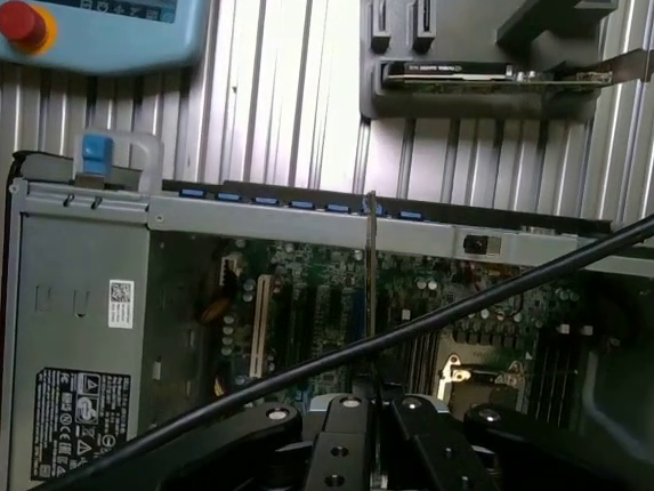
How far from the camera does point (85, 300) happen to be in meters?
0.237

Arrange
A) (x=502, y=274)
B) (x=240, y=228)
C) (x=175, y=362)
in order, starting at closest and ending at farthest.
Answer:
(x=240, y=228) < (x=175, y=362) < (x=502, y=274)

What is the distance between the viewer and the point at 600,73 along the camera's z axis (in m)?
0.315

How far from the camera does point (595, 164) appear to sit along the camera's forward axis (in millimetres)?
393

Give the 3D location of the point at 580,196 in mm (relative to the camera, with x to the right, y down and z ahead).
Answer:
(228, -44, 395)

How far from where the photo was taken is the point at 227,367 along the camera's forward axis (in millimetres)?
390

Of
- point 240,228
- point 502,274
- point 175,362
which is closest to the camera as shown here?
point 240,228

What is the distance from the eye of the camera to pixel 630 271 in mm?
247

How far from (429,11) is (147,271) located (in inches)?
11.66

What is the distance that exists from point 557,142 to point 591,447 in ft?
1.194

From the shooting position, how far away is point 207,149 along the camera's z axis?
0.394 m

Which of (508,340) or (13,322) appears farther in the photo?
(508,340)

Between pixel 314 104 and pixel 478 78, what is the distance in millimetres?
143

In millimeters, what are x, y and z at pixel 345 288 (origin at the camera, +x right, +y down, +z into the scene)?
(16, 37, 387)

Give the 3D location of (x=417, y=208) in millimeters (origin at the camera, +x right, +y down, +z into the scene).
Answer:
(77, -32, 384)

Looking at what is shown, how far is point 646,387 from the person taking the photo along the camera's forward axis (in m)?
0.318

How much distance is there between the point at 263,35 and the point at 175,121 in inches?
4.18

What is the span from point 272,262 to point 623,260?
25.4 cm

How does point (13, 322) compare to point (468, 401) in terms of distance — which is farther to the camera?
point (468, 401)

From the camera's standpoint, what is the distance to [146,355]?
0.817 ft

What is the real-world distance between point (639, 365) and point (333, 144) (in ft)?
0.979

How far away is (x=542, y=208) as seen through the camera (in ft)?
1.299

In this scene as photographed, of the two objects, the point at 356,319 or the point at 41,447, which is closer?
the point at 41,447
